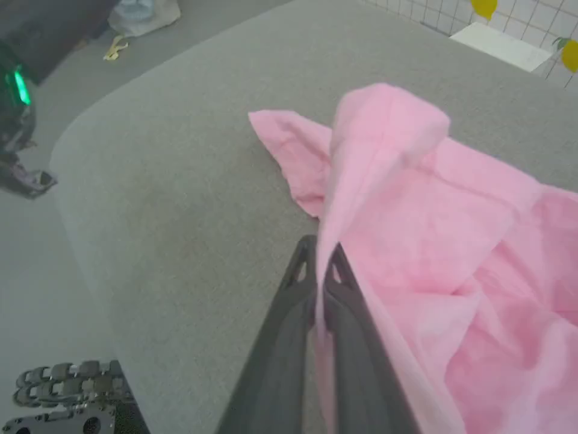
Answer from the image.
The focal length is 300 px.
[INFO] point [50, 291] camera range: 27.3 inches
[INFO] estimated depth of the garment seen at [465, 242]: 7.2 inches
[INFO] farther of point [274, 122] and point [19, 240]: point [19, 240]
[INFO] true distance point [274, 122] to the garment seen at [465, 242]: 7.1 inches
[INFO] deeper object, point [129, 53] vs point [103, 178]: point [129, 53]
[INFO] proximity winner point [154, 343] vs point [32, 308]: point [154, 343]
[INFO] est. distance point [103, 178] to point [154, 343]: 7.2 inches
